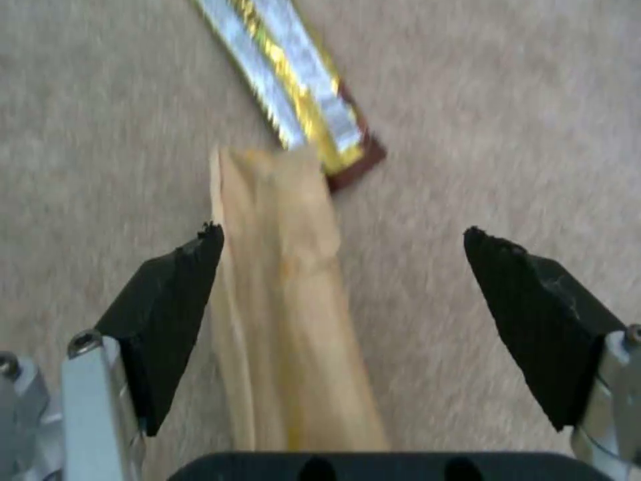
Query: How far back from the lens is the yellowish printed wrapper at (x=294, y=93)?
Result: Its depth is about 219 mm.
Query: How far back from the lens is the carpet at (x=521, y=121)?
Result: Its depth is about 286 mm.
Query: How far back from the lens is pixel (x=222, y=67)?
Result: Its depth is about 216 mm.
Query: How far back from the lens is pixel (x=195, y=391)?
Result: Its depth is about 150 mm.
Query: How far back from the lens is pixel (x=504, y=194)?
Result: Its depth is about 248 mm.
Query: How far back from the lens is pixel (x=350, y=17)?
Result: Its depth is about 271 mm.
